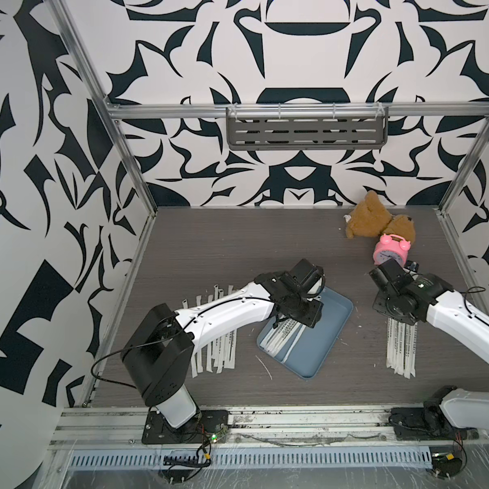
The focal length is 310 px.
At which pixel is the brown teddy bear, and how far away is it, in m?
(371, 218), 1.076 m
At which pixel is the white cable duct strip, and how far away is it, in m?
(401, 456), 0.721 m
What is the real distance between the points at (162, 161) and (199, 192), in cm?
17.6
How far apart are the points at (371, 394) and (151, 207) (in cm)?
102.6
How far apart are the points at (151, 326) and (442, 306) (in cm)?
47.9
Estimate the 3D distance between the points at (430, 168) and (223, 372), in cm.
98.9
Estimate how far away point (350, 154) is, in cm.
109.8
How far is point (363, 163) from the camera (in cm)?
113.0
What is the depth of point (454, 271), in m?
1.069
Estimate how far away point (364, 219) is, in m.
1.076
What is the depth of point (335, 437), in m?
0.746
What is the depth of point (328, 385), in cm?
82.4
